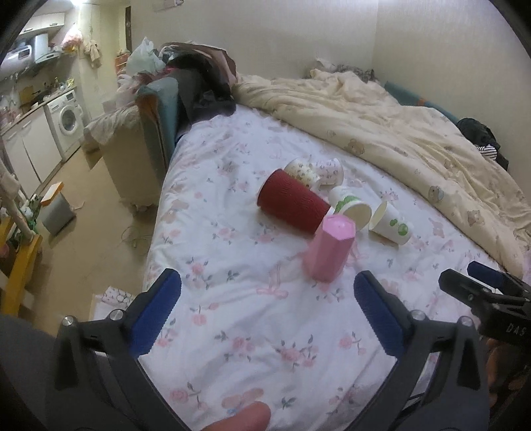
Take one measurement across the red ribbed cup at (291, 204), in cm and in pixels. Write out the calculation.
Actual size ~ 7.3 cm
Edge pixels: (282, 219), (303, 185)
Size in pixels = sqrt((303 - 282)**2 + (219 - 185)**2) = 40 px
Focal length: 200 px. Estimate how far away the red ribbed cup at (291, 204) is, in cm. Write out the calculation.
Depth = focal length * actual size / size in pixels = 200 * 7.3 / 40 = 36.5 cm
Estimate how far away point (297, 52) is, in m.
1.237
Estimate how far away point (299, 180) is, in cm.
42.0
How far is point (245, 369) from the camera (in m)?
0.197
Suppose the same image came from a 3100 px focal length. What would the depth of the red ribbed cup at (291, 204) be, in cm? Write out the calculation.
Depth = focal length * actual size / size in pixels = 3100 * 7.3 / 40 = 565.8 cm
